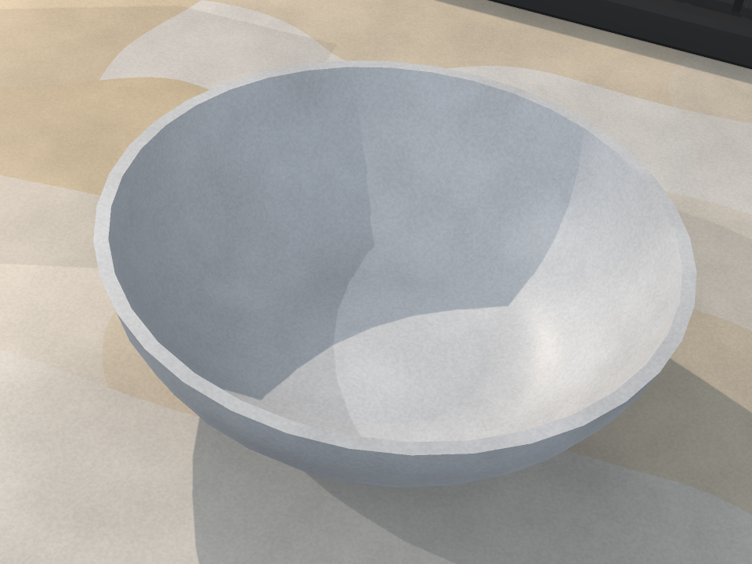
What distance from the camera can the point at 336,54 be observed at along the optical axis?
0.38 metres

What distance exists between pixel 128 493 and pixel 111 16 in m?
0.19

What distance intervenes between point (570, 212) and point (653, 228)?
0.090ft

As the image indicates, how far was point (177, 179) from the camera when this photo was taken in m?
0.28

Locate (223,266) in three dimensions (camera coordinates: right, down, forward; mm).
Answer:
(-36, -4, 287)

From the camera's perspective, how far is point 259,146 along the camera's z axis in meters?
0.30

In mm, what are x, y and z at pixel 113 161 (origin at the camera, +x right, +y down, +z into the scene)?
(-72, -33, 329)

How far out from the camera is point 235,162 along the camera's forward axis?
294 mm

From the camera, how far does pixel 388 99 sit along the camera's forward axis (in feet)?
1.00

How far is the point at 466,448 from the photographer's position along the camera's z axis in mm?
211

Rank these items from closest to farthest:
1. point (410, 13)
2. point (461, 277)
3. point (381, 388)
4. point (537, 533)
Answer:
point (537, 533) < point (381, 388) < point (461, 277) < point (410, 13)

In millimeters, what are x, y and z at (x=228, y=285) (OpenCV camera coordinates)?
(-35, 1, 285)

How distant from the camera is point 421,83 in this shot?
30.3 cm

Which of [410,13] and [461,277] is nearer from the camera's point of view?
[461,277]

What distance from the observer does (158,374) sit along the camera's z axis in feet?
0.75

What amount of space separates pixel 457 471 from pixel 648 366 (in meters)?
0.04

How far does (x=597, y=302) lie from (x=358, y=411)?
0.06 meters

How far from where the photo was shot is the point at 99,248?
242 millimetres

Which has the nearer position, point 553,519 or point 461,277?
point 553,519

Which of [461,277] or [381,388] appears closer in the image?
[381,388]

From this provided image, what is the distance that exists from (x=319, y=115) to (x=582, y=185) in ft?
0.22

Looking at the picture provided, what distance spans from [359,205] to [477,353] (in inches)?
2.09

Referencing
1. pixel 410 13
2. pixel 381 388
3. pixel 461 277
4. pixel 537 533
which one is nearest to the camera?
pixel 537 533
